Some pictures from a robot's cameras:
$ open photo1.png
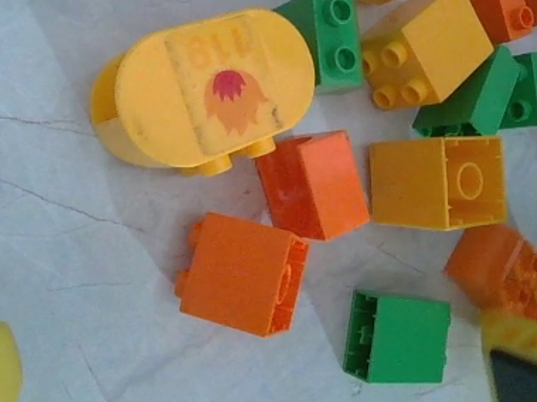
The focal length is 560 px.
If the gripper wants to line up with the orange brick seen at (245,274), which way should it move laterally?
left
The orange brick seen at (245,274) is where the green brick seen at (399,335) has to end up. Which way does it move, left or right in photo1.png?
left
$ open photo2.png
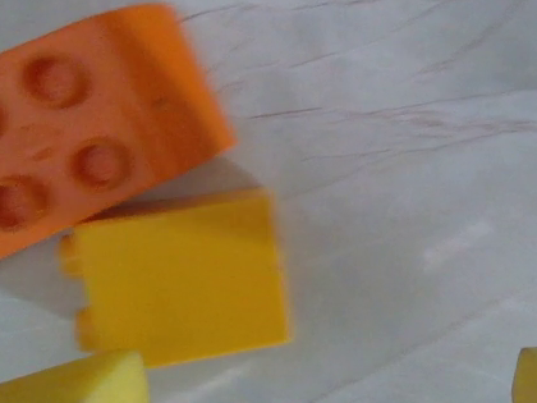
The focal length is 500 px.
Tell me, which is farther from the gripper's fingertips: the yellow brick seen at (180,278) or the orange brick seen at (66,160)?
the orange brick
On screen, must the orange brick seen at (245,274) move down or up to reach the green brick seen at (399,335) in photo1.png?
down
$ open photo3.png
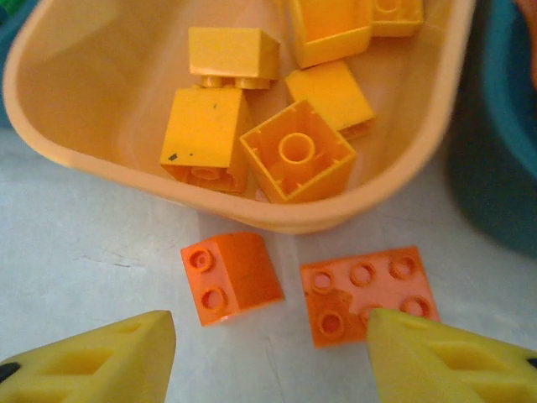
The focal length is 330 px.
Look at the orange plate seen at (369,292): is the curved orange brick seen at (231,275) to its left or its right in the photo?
left
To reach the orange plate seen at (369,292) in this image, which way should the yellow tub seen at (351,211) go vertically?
down
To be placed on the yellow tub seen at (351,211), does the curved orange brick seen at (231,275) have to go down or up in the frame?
up
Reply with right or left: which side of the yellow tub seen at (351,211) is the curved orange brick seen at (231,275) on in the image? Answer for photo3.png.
left
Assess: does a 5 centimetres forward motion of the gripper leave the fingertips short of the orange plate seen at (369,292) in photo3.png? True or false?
false
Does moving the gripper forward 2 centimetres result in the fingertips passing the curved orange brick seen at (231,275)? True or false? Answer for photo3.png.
false
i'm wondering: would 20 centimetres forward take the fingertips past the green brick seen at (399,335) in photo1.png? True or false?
true
